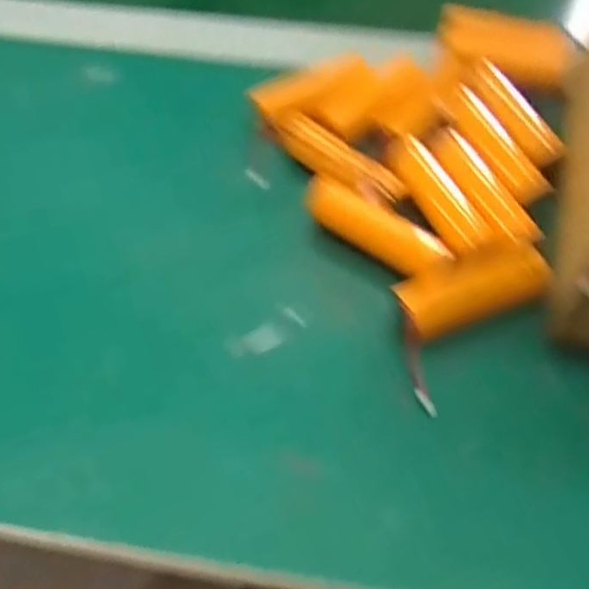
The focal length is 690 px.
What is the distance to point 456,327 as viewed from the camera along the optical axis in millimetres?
317

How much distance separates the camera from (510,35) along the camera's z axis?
1.324 ft

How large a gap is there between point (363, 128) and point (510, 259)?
0.370ft

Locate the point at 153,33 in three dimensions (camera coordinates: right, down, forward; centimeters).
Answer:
(-9.2, -17.0, 45.0)

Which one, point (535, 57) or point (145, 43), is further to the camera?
point (145, 43)

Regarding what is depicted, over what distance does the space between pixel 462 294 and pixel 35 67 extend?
0.967 feet

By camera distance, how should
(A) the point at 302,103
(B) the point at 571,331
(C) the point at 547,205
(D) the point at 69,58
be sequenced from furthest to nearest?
(D) the point at 69,58, (A) the point at 302,103, (C) the point at 547,205, (B) the point at 571,331

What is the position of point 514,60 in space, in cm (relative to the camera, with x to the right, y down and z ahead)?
(12.5, -13.4, 40.0)

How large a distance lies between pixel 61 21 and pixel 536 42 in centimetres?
30.3

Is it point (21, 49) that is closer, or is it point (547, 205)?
point (547, 205)

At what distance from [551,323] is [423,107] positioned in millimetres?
142

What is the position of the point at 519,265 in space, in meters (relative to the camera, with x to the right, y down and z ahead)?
(0.105, -0.013, 0.325)

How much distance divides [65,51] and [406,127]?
0.724 ft

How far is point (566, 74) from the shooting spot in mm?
386

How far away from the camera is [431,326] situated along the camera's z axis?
12.37 inches

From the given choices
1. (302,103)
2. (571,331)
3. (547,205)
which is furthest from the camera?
(302,103)

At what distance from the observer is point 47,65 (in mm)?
425

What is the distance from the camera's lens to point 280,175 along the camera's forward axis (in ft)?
1.21

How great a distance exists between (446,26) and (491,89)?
0.05m

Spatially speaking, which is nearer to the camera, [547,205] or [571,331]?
[571,331]

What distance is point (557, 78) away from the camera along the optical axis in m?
0.39

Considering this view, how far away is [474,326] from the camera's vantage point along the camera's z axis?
0.32m

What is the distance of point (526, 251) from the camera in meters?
0.33
